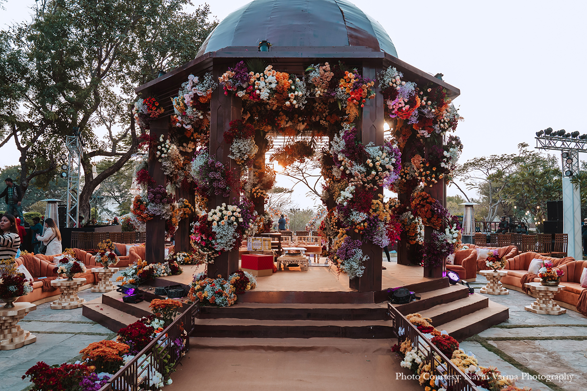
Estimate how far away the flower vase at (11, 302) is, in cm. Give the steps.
Opposite edges: (2, 299), (19, 297)
Actual size ≈ 31.8 cm
Size in pixels = √((19 - 2)² + (299 - 297)²) = 17 px
Focal length ≈ 350 px
Depth = focal length · actual size / size in pixels = 350 · 31.8 / 17 = 654.7 cm
